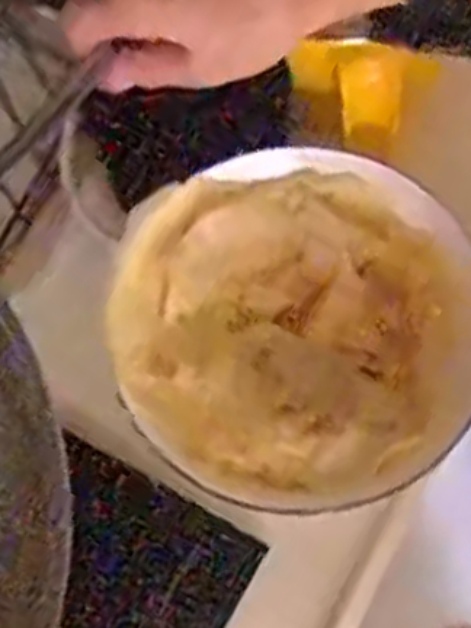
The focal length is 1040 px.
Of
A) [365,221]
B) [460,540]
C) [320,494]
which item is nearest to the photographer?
[320,494]

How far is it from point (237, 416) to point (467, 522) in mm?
853

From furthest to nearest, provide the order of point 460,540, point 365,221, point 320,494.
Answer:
point 460,540 > point 365,221 > point 320,494

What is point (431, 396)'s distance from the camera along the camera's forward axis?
535 mm

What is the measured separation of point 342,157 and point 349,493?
0.612 feet

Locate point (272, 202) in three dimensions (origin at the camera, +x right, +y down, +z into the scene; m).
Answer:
(0.021, -0.062, 0.587)

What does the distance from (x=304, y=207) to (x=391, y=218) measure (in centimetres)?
5.1

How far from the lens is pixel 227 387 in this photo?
555mm

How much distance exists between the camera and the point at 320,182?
1.898ft

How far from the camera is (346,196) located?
573 mm

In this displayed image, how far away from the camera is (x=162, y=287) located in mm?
565

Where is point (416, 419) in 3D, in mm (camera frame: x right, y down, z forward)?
(93, 55, 532)

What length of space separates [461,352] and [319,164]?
133 millimetres

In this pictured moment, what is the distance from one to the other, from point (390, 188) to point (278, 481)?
170mm

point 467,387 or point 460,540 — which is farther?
point 460,540

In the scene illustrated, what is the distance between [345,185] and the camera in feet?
1.880

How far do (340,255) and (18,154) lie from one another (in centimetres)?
18.0

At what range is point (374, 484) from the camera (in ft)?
1.697

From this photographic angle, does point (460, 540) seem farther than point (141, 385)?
Yes

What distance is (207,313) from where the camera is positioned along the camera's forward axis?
572mm

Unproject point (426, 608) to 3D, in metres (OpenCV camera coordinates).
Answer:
(0.250, 0.386, 1.341)

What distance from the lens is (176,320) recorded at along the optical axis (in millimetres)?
562
